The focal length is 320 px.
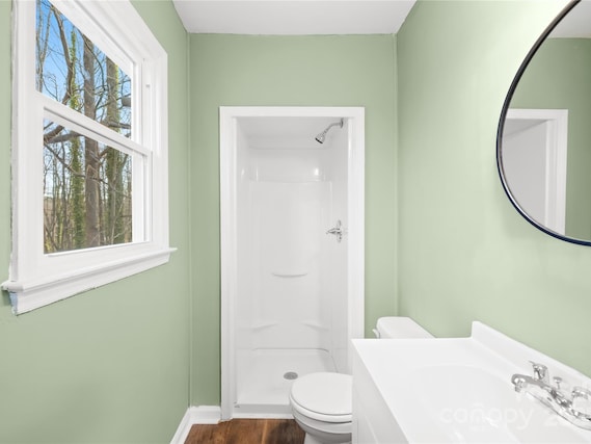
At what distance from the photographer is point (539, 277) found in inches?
36.1

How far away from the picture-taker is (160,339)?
1.53 m

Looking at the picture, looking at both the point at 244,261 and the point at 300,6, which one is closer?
the point at 300,6

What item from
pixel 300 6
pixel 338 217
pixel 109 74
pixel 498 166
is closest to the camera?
pixel 498 166

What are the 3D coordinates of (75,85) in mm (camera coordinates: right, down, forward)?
(-721, -445, 1025)

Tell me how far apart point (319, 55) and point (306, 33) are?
0.15 metres

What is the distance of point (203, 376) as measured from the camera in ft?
6.60

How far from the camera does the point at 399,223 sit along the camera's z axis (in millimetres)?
1979

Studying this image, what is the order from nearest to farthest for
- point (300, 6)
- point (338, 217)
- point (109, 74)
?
point (109, 74), point (300, 6), point (338, 217)

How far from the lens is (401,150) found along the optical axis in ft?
6.41

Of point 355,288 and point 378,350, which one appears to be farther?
point 355,288

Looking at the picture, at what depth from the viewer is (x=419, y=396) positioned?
0.86m

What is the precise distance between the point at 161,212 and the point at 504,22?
1539 millimetres

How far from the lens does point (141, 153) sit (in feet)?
4.60

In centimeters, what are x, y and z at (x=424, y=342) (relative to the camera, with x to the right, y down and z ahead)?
(46, 43, 114)

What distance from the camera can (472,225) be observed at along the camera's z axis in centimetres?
122

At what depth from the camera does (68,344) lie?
87cm

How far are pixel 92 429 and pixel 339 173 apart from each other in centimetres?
206

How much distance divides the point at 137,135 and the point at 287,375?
1981mm

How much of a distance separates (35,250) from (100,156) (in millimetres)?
506

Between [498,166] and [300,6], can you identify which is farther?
[300,6]

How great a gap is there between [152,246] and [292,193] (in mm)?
1687

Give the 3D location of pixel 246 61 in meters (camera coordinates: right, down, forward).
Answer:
(-0.31, -1.00, 1.98)
